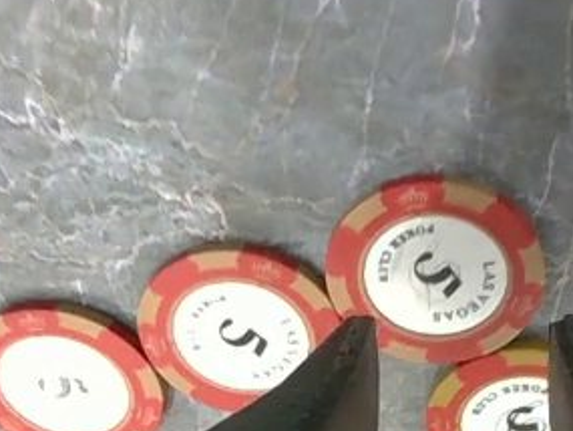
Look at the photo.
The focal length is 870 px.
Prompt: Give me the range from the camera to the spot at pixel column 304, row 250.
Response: 16 centimeters

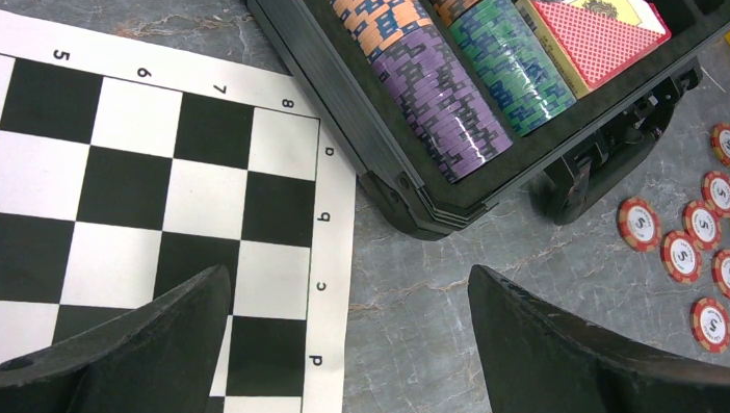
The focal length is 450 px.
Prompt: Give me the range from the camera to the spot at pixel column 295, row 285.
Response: 23 centimeters

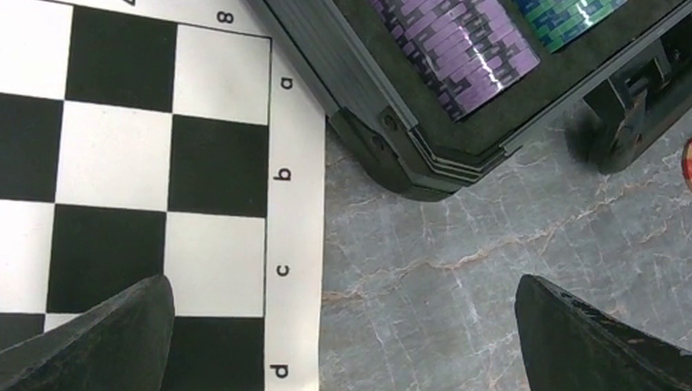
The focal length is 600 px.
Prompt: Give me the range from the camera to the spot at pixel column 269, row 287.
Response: 22 centimeters

